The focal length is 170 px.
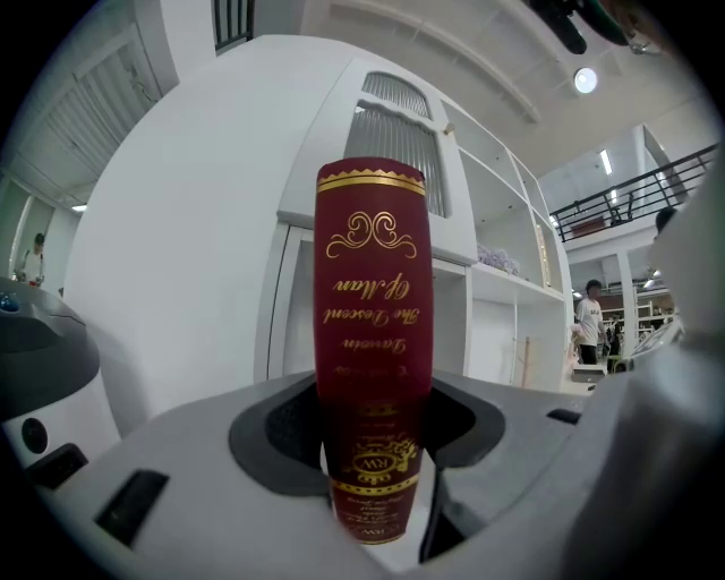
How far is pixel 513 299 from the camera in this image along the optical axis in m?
0.538

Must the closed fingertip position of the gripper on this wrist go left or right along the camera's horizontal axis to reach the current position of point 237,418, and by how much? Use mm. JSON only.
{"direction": "left", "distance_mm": 53}

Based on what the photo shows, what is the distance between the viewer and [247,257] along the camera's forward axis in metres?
0.358

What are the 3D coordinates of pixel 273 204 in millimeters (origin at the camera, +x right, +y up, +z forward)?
(-238, 222, 391)

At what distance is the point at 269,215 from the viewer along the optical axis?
385 millimetres

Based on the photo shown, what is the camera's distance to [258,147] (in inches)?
15.49

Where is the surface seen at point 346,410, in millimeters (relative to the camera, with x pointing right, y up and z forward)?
(-9, -59, 72)

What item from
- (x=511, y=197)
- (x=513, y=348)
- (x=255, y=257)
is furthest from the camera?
(x=513, y=348)

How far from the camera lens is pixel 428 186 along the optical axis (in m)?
0.247

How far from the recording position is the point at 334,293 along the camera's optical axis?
0.242 feet

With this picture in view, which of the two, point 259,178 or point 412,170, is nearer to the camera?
point 412,170

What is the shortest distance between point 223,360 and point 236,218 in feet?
1.146

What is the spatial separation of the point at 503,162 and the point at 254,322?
3.459 feet

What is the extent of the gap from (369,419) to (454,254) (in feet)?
0.788

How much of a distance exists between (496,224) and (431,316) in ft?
2.397

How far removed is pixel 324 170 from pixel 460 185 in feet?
1.001

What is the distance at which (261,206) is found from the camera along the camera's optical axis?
14.99 inches

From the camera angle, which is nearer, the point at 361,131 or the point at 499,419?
the point at 499,419

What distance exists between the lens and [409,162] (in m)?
0.243

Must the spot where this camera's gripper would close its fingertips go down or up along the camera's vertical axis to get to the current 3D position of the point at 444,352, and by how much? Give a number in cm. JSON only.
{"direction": "down", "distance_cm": 6.0}

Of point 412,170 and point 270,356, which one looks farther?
point 270,356

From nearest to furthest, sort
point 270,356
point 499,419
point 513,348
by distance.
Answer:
point 499,419, point 270,356, point 513,348

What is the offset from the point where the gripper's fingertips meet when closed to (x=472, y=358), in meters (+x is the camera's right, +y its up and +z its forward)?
(0.396, -0.208, 0.441)

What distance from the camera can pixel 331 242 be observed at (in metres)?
0.074

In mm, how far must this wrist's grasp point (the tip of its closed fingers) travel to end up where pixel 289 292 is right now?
118

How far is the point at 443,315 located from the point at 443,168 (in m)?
0.275

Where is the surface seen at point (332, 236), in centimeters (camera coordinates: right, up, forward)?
(-1.4, 2.4, 7.4)
